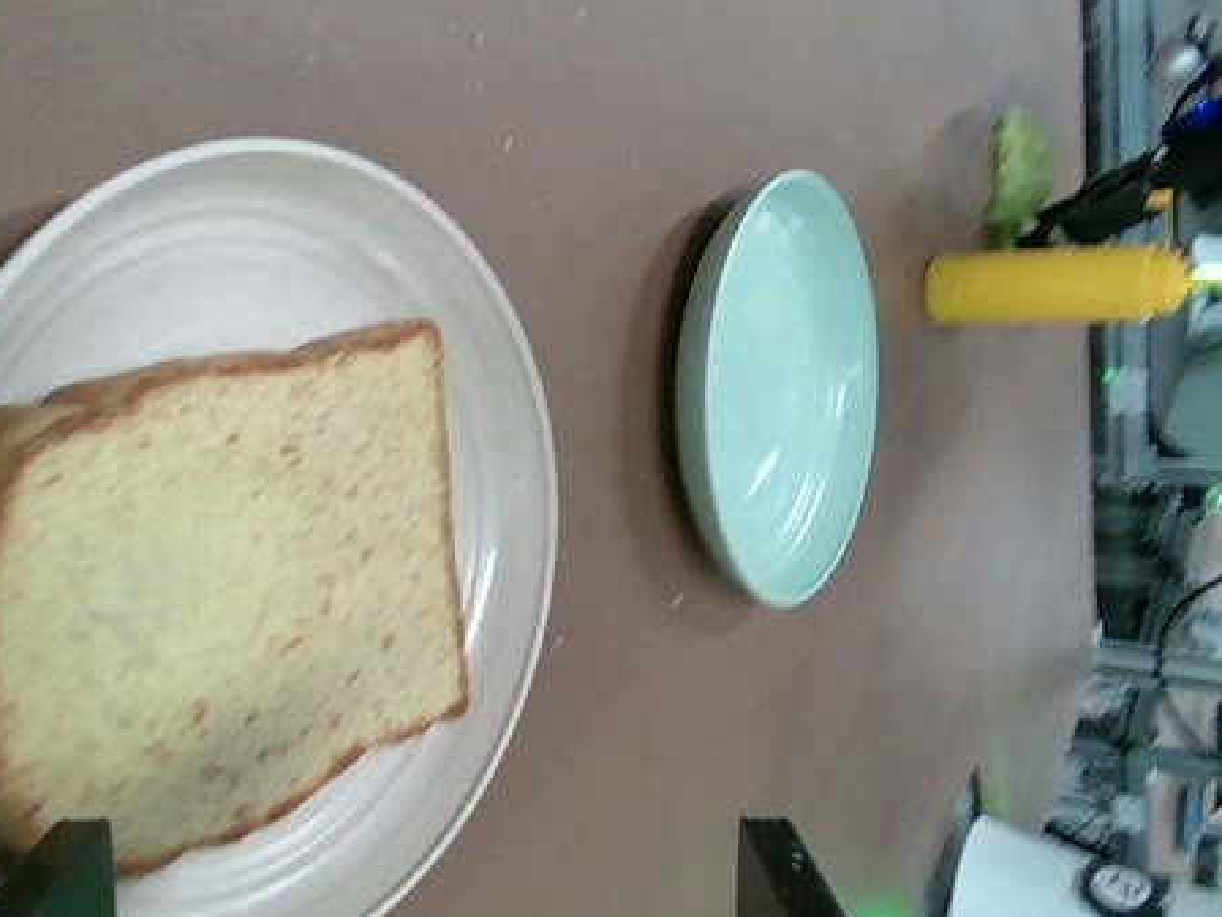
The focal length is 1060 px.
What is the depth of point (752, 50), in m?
0.495
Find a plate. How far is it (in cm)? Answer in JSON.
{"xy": [779, 355], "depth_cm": 51.1}
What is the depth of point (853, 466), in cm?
55.7
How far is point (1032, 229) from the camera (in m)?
0.854
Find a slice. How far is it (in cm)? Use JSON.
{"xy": [189, 591], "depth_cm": 23.5}
